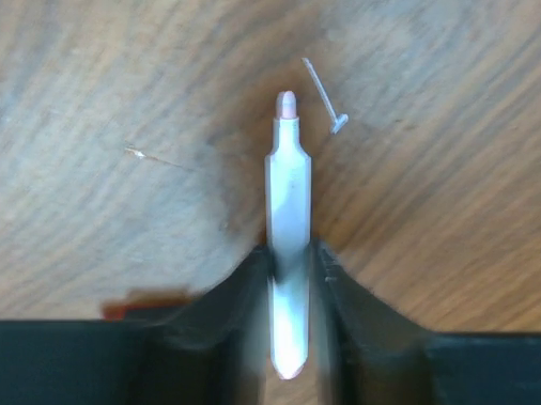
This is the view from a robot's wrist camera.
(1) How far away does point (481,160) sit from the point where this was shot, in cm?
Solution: ~13.4 cm
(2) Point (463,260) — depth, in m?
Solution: ~0.152 m
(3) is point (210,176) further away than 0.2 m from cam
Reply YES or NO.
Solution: NO
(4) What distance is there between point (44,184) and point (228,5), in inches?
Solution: ~3.3 in
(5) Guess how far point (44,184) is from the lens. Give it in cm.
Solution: ~14.0 cm
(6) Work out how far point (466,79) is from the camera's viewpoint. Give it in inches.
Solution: ~4.8 in
